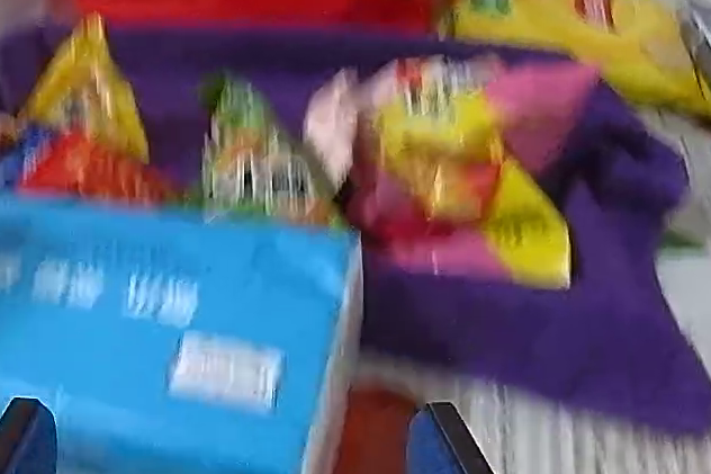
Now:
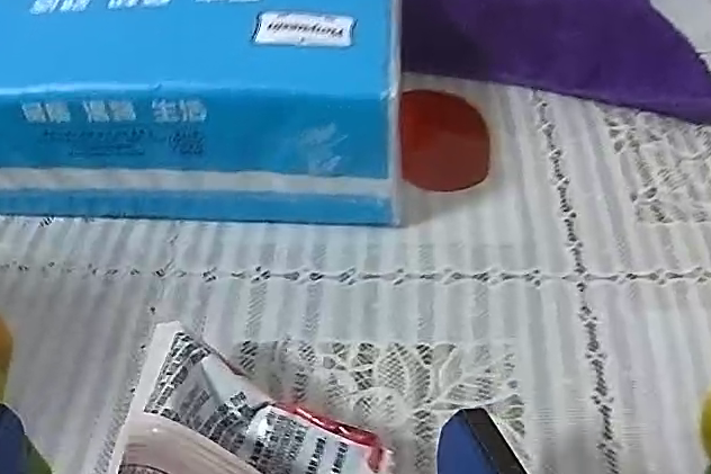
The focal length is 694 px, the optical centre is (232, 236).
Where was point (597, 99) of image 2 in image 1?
[570, 407]
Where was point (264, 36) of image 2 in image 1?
[183, 370]
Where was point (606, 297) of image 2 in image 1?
out of view
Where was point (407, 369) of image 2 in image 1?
out of view
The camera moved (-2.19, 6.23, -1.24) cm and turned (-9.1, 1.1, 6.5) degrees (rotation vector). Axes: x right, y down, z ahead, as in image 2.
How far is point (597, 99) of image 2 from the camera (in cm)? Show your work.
In image 1: (570, 407)
Lens distortion: too large to triangulate
Estimated depth ≈ 22.8 cm
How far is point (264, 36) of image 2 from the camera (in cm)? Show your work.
In image 1: (183, 370)
Lens distortion: small
Without the rotation = (183, 370) rotated by (9.1, -1.1, -6.5) degrees = (180, 264)
Disparity in y = 264 - 36 = 228 px
Pixels from centre = 264 - 236 = 28 px
Depth = (focal length × move down - pixels from centre × move ahead) / disparity = (694 × 6.23 - 28 × (-1.24)) / 228 = (4323.62 - (-34.72)) / 228 = 4358.34 / 228 = 19.1 cm
